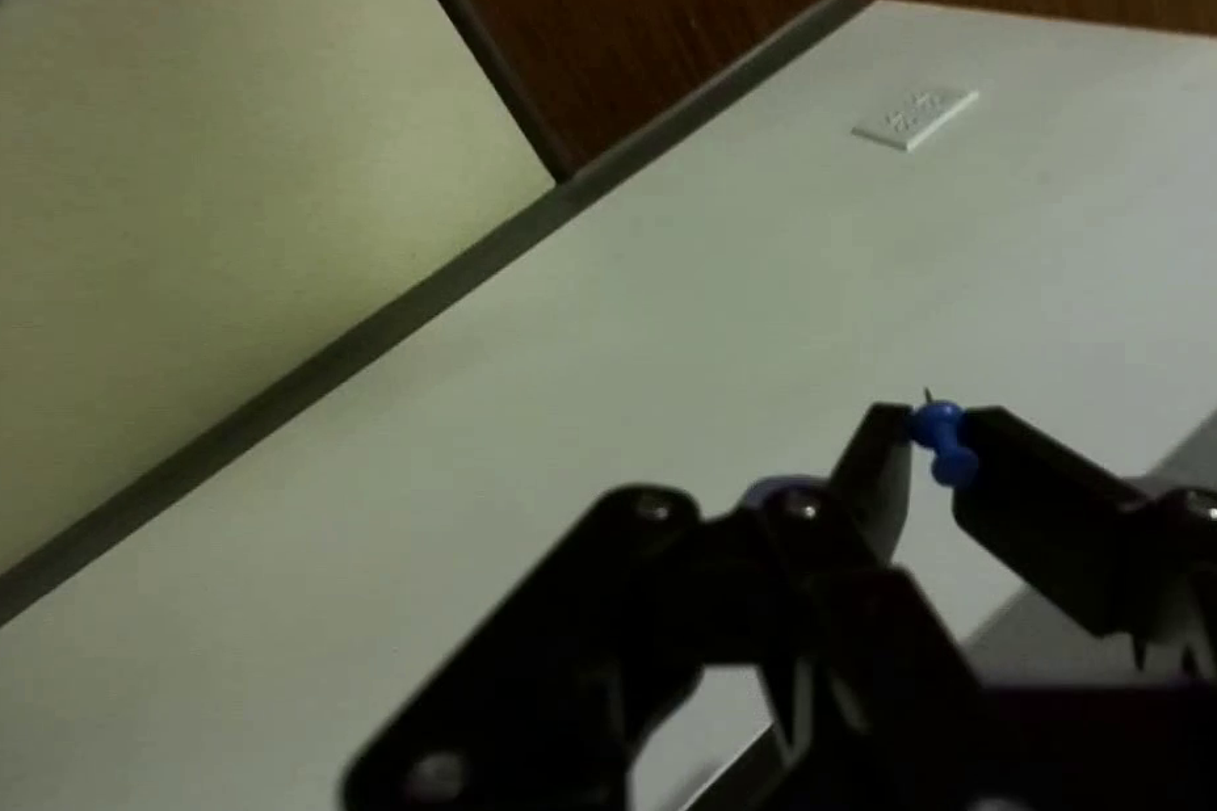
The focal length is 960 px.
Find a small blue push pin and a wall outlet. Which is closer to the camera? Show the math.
Small blue push pin: pixel (948, 453), depth ≈ 15.9 cm
Wall outlet: pixel (931, 105), depth ≈ 119.3 cm
Comparison: 15.9 < 119.3
Closer to the camera: small blue push pin
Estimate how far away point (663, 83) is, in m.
1.55
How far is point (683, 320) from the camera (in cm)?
105.8
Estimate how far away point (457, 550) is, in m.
0.92
